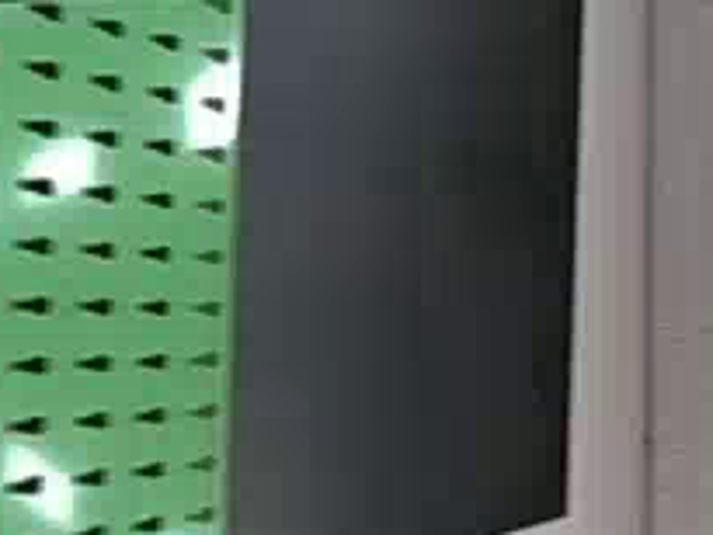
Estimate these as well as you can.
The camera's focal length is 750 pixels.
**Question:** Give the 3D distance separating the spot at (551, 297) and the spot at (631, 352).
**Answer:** about 26.9 centimetres

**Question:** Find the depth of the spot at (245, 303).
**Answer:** about 85.7 centimetres

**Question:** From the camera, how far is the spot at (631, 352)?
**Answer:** about 129.0 centimetres

